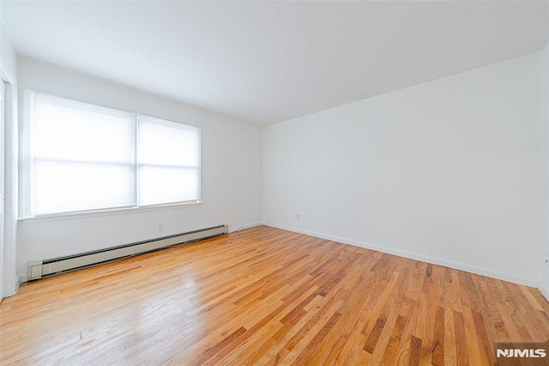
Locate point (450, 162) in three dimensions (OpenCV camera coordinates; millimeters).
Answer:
(2462, -282, 2654)

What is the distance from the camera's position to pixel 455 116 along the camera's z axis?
2611mm

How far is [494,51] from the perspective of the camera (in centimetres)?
213

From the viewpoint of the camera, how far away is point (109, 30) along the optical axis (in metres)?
1.83

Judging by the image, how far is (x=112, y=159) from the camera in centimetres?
286

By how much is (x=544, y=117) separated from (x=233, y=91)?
3.86m

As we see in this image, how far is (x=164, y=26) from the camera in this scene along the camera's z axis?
5.86 feet

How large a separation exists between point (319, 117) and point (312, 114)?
0.20 metres

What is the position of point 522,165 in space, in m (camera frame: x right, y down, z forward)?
(2.92, -0.21, 2.23)

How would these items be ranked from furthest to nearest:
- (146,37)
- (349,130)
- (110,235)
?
(349,130) > (110,235) > (146,37)

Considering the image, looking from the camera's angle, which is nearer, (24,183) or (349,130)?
(24,183)

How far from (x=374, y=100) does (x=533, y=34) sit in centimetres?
165

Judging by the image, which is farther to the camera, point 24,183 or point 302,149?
point 302,149

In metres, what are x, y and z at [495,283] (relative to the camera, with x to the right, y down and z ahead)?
(2.61, 1.18, 2.25)

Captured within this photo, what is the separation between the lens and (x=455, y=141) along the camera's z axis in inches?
103

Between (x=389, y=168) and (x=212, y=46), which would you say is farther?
(x=389, y=168)

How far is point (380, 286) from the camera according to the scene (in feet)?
7.13

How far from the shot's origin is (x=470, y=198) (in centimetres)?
252

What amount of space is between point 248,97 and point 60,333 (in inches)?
137

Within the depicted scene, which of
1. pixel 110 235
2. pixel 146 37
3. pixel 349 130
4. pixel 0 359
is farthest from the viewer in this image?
pixel 349 130

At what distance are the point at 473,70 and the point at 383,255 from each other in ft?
9.29

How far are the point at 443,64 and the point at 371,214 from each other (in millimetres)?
2298

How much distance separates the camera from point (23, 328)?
59.5 inches
